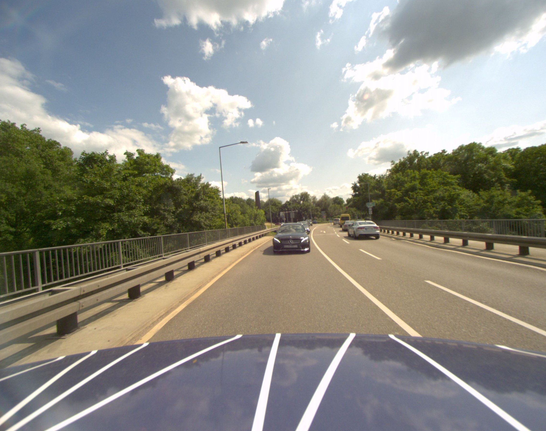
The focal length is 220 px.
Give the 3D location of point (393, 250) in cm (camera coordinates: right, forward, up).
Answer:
(615, 1101, -181)

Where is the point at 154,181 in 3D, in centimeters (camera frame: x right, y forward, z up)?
(-1093, 2074, 309)

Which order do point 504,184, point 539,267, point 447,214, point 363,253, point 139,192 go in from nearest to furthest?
1. point 539,267
2. point 363,253
3. point 139,192
4. point 447,214
5. point 504,184

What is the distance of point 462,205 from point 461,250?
29262 millimetres

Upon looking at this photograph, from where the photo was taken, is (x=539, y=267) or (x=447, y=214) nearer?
(x=539, y=267)

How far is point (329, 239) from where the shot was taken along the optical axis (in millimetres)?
18636

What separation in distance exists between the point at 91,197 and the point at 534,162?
7409 cm

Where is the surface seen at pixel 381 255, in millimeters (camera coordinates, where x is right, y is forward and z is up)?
(4871, 9656, -1819)

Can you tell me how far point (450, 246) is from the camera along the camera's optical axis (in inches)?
429

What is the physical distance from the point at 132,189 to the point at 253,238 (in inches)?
354

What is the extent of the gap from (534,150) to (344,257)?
65.6m

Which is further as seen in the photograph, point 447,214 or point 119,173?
point 447,214

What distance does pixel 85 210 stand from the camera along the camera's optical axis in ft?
48.0

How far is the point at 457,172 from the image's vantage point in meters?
46.3

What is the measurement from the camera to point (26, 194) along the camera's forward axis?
24591mm

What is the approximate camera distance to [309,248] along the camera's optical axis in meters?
13.0

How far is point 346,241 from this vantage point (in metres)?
16.7

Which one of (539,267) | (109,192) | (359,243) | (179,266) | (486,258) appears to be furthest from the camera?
(109,192)

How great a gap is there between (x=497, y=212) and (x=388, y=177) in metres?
20.7

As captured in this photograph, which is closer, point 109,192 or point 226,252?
point 226,252

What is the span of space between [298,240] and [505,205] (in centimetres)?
3957

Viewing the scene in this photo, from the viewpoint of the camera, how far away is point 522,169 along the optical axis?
45.5 meters

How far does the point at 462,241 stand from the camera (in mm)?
9597
